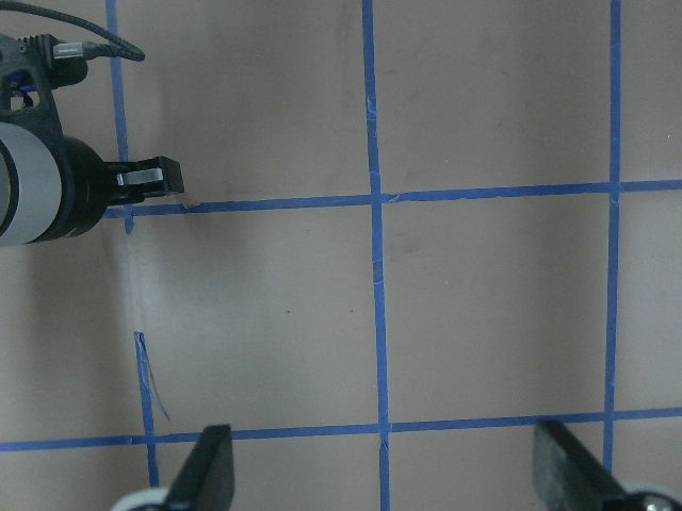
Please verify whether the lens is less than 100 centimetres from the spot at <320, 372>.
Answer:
Yes
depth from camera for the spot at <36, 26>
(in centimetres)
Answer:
46.7
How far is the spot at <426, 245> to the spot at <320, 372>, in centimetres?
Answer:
17.0
